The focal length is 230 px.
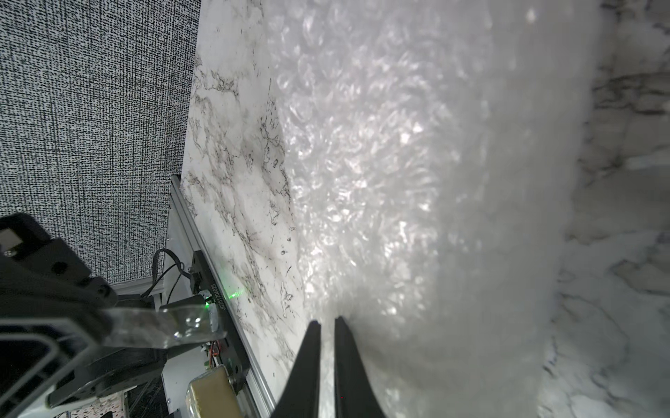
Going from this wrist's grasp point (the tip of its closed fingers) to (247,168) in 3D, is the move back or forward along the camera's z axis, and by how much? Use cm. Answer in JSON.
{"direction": "forward", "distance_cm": 16.8}

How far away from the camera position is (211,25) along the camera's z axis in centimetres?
33.6

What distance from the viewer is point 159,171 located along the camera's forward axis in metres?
0.490

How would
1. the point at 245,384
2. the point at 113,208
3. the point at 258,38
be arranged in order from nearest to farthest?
the point at 258,38 → the point at 245,384 → the point at 113,208

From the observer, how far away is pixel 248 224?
26.7 cm

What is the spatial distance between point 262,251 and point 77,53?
1.323 ft

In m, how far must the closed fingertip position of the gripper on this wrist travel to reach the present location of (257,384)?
0.237

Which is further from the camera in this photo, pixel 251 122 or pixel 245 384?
pixel 245 384

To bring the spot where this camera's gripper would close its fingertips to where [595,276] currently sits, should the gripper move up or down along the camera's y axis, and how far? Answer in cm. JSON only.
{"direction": "up", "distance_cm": 2.6}

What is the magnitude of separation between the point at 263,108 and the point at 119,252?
0.545 meters

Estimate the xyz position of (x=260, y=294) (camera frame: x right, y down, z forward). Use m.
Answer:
(-0.072, 0.093, 0.254)

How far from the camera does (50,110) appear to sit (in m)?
0.361

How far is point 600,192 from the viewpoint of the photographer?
81mm

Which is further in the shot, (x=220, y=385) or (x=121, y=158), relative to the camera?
(x=121, y=158)

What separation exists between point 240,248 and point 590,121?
0.294 metres

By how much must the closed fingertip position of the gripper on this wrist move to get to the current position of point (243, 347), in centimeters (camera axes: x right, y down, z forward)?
(-10.5, 11.9, 19.8)

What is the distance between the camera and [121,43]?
36.2 cm

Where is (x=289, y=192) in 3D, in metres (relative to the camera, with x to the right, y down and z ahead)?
(-0.033, -0.009, 0.210)

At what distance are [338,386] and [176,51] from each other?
510 millimetres

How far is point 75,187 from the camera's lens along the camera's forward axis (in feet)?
1.401

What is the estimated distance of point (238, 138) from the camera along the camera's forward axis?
27.5 centimetres

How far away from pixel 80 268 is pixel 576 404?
289 millimetres

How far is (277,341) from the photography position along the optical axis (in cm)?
23.3

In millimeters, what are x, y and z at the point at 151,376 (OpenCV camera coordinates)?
(-203, 189, 272)

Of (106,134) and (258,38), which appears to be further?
(106,134)

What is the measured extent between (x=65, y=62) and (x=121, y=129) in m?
0.105

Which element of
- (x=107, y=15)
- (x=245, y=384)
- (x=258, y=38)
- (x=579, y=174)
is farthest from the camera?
(x=107, y=15)
